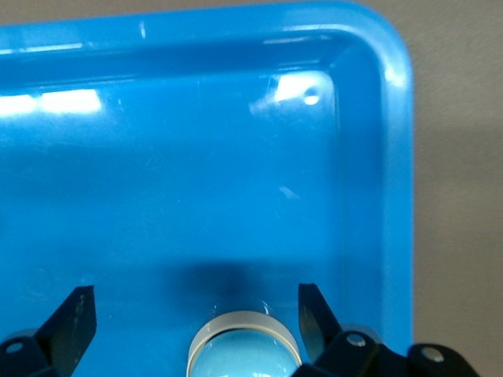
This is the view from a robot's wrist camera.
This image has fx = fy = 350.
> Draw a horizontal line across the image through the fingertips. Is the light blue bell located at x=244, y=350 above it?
no
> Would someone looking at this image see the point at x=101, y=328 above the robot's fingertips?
no
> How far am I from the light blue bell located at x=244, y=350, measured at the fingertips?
0.039 m
